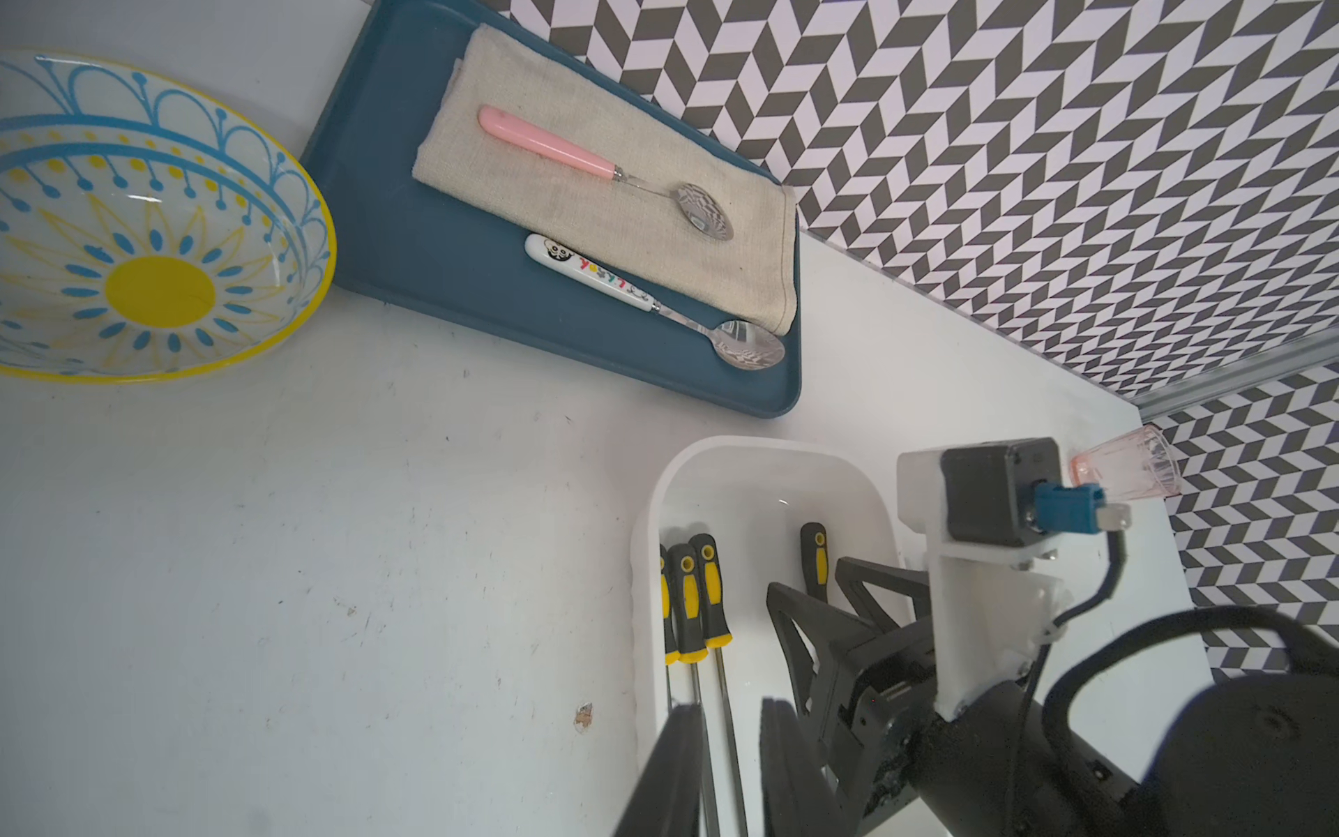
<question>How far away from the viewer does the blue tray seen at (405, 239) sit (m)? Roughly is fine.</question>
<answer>0.28 m.</answer>
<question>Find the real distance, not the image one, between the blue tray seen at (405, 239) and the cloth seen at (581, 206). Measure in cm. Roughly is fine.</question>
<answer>11 cm.</answer>
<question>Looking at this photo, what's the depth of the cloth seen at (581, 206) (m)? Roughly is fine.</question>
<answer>0.33 m.</answer>
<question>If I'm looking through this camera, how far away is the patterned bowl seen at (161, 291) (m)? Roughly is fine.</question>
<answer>0.22 m.</answer>
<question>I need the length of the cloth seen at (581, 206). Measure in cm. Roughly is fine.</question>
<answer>28 cm.</answer>
